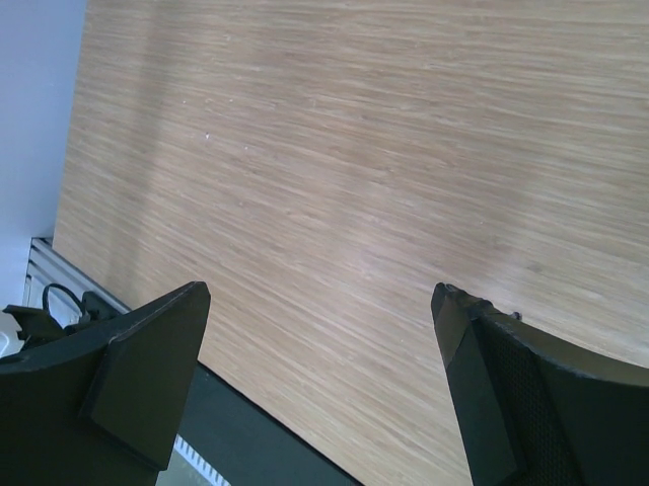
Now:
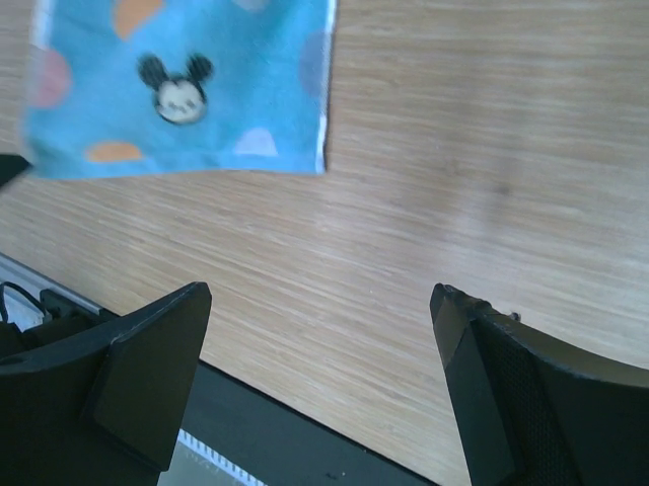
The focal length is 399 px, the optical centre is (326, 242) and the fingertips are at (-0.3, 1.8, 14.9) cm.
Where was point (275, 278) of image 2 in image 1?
[313, 315]
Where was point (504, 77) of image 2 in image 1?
[547, 174]
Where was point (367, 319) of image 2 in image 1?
[394, 366]
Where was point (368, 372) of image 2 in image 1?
[387, 416]
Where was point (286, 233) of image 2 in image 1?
[332, 276]
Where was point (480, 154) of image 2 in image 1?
[517, 234]
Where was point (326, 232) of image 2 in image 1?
[368, 280]
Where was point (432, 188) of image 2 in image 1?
[471, 257]
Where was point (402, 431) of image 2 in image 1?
[411, 481]
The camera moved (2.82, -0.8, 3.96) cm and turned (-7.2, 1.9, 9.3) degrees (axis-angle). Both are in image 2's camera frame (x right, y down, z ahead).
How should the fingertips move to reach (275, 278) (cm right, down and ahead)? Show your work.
Same point in image 1: (313, 315)
Lens distortion: small
Without the rotation = (313, 315) rotated by (7.2, -1.9, -9.3) degrees = (308, 267)
Disparity in x = 308 - 275 = 33 px
Pixels from centre = 308 - 326 = -18 px
Depth = (focal length * move right - pixels from centre * move ahead) / disparity = (399 * 2.82 - (-18) * 3.96) / 33 = (1125.18 - (-71.28)) / 33 = 1196.46 / 33 = 36.3 cm
Right of the camera = (x - centre x) * depth / focal length = (275 - 326) * 36.3 / 399 = -4.6 cm
Down from the camera = (y - centre y) * depth / focal length = (278 - 242) * 36.3 / 399 = 3.3 cm
Offset = (right, down, depth) - fingertips = (-4.6, 3.3, 36.3) - (-0.3, 1.8, 14.9) = (-4.3, 1.5, 21.4) cm
Between the fingers? no
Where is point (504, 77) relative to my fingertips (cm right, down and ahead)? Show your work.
Same point in image 1: (547, 174)
Lens distortion: small, but the parallax is too slight for a reliable depth
Estimated depth ≈ 23.8 cm
Right of the camera ≈ 10.8 cm
Down from the camera ≈ -10.0 cm
Offset = (right, down, depth) - fingertips = (10.8, -10.0, 23.8) - (-0.3, 1.8, 14.9) = (11.1, -11.8, 8.9) cm
Between the fingers? no
